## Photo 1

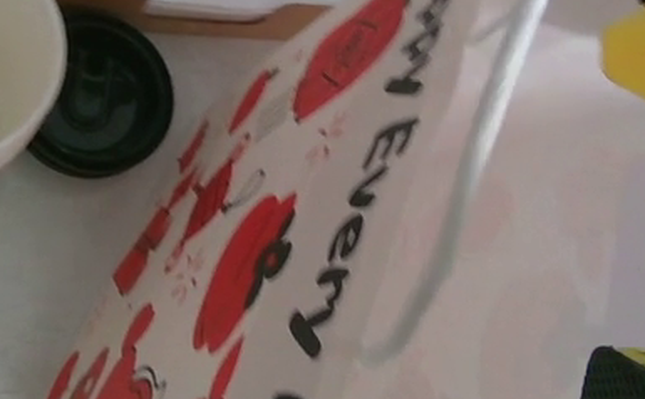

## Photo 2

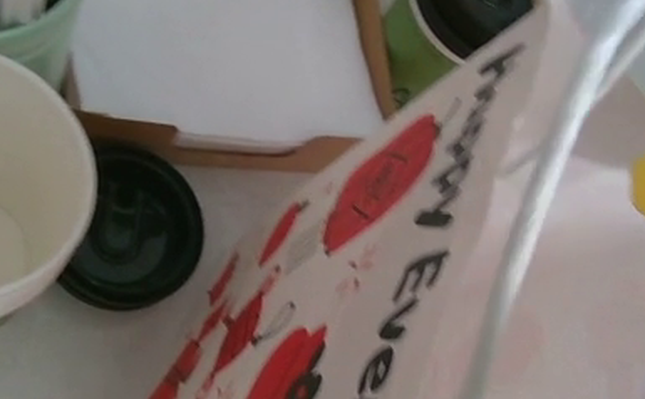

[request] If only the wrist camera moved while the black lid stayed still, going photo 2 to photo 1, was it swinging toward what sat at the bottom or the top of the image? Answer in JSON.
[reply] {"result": "the bottom"}
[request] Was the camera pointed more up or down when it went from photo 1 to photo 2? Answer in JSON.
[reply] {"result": "up"}
